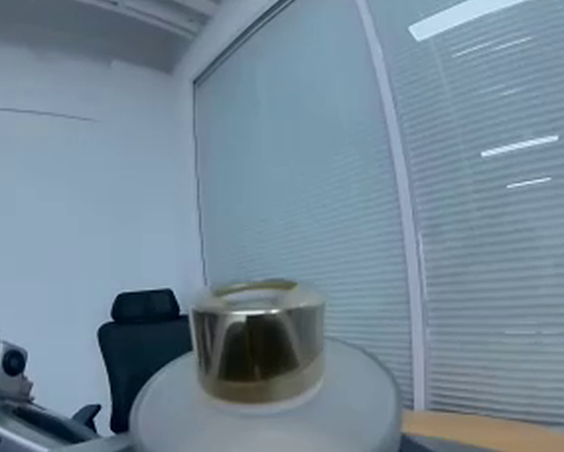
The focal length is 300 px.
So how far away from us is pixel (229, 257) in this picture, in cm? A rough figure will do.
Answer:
141 centimeters
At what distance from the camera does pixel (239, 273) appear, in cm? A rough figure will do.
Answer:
135 centimeters
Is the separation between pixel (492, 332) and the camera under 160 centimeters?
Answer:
yes
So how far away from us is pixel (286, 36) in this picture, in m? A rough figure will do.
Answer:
1.24 meters
